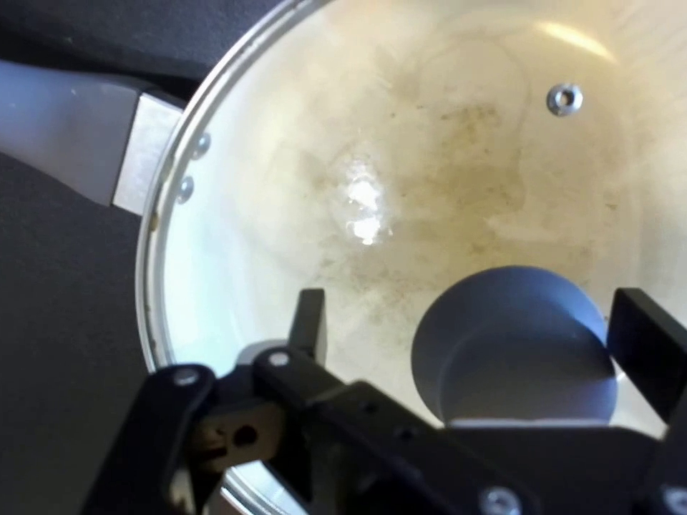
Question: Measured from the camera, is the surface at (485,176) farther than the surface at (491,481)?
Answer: yes

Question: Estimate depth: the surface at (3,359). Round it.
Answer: 0.30 meters

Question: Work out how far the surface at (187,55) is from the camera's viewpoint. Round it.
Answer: 0.24 meters

